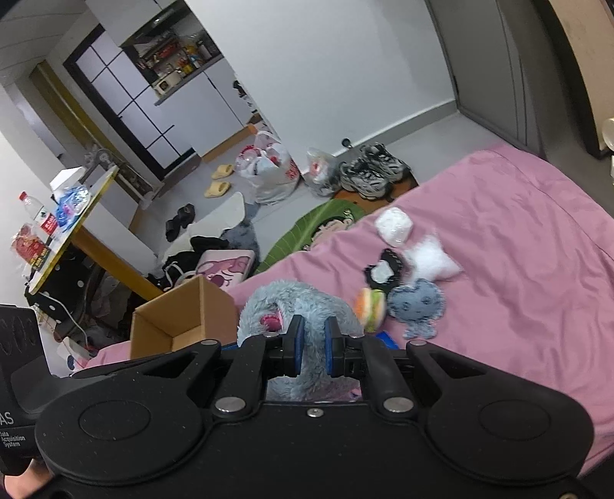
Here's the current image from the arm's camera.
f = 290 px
what is distance of the spot at pixel (225, 265) to the camera
I need it in centimeters. Round it. Tell me briefly.
Close to 117 cm.
What distance separates the spot at pixel (151, 111) from the camera, in centimeters? Round it. Tell me briefly.
229 cm from the camera.
Distance between the spot at pixel (73, 314) and the spot at pixel (134, 328) please
I need it in centimeters. Round it. Tell me briefly.
Close to 106 cm.
The spot at pixel (219, 197) — depth, in centimeters? Round it. Tell me briefly.
Close to 179 cm.
Guess how far the spot at pixel (73, 314) is from the lens. I need it in centimeters. Round it. Answer in a sentence.
It's about 98 cm away.
